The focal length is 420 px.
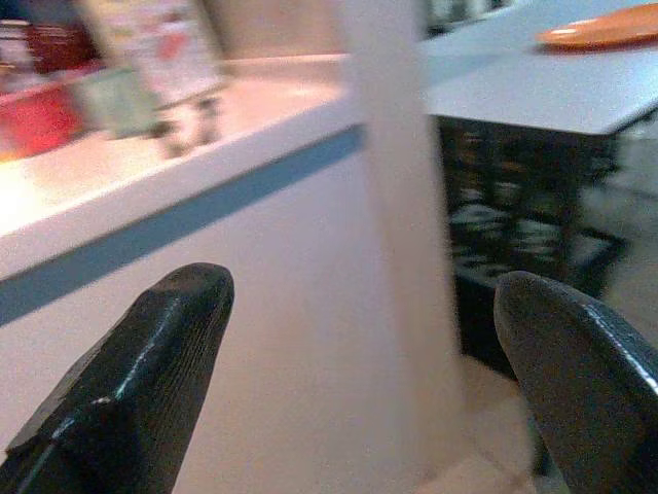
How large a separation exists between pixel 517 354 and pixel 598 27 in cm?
89.7

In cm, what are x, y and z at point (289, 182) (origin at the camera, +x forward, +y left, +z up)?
(42.4, 4.3, 6.4)

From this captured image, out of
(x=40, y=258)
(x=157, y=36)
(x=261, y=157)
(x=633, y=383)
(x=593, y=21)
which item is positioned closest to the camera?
(x=633, y=383)

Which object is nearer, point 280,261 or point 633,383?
point 633,383

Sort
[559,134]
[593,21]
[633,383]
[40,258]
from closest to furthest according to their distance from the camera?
[633,383], [40,258], [559,134], [593,21]

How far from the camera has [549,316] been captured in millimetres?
81

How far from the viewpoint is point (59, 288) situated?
0.35 meters

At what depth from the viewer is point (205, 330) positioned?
0.08 metres

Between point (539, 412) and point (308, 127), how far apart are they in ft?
1.16

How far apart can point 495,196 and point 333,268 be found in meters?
0.46

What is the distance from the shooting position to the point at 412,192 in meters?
0.51

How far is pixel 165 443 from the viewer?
0.07 meters

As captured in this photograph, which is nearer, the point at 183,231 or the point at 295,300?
the point at 183,231

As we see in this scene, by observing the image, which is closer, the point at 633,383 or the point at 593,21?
the point at 633,383

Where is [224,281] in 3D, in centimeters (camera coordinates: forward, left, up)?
(9.5, 2.4, -0.8)

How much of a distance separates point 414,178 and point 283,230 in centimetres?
17.1

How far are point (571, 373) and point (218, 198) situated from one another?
14.07 inches

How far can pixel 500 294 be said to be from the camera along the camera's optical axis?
0.10 meters

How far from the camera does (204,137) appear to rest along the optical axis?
1.427ft

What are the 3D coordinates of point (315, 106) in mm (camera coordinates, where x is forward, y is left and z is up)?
(403, 17, 134)

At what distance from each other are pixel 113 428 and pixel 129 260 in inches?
13.85

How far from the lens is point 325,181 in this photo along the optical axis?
444 mm

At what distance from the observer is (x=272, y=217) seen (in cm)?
43.1
